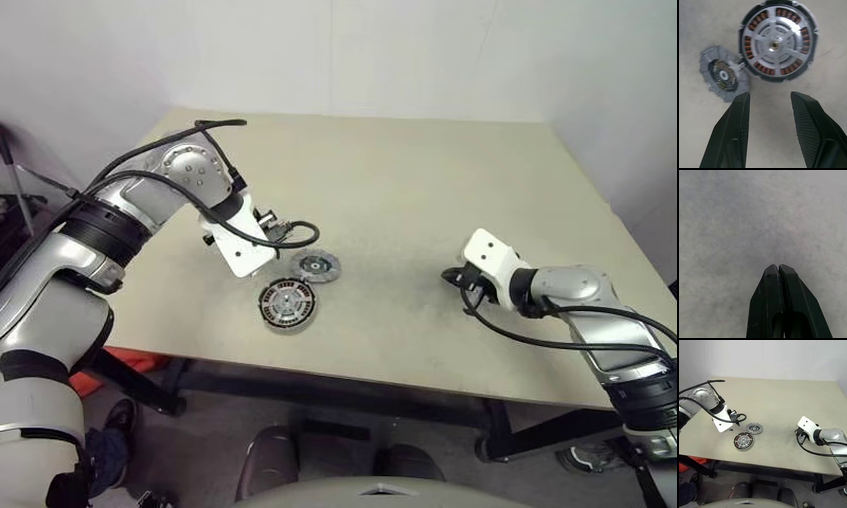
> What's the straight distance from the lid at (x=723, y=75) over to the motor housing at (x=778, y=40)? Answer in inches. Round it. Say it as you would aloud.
four inches
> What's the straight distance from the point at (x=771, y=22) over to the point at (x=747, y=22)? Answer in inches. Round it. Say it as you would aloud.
one inch
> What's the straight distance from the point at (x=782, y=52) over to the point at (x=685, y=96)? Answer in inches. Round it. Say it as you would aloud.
eight inches
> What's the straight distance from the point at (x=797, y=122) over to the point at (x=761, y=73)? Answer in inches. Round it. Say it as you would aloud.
four inches
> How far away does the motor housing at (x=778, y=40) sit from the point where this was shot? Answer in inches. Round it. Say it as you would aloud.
six inches
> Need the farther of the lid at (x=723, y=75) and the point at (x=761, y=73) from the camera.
the lid at (x=723, y=75)
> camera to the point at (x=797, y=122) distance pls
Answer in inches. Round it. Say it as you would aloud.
four inches
